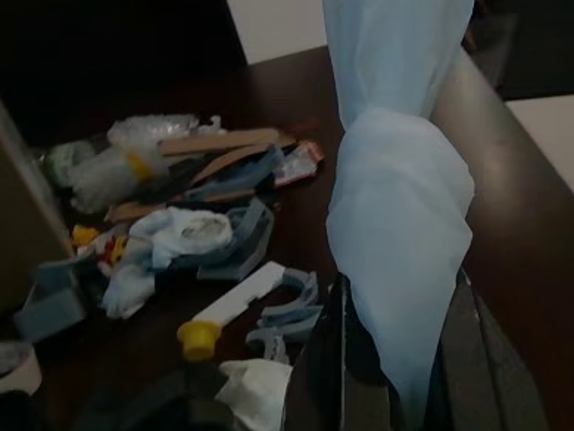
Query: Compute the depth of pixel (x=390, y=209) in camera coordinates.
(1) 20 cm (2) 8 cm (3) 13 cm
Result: (2) 8 cm
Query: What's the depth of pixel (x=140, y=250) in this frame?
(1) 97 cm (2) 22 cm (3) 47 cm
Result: (3) 47 cm
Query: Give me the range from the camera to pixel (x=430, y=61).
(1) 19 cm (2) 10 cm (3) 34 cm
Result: (2) 10 cm
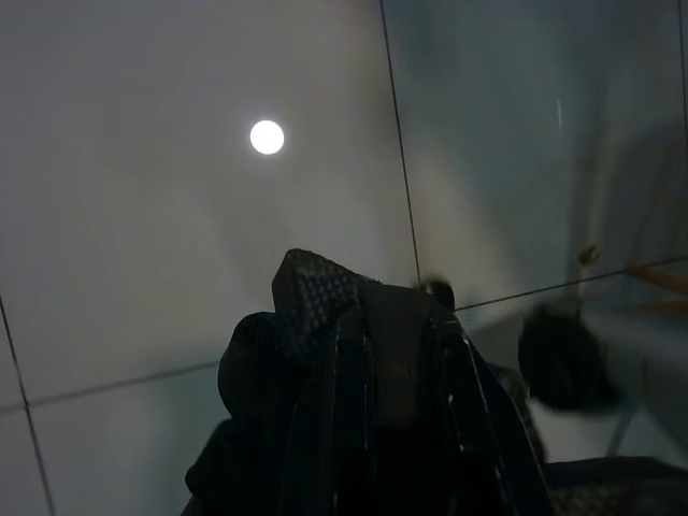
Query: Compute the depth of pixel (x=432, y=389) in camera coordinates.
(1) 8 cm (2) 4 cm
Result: (1) 8 cm
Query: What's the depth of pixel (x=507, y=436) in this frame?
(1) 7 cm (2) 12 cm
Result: (1) 7 cm
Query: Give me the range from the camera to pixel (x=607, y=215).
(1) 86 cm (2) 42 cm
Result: (1) 86 cm
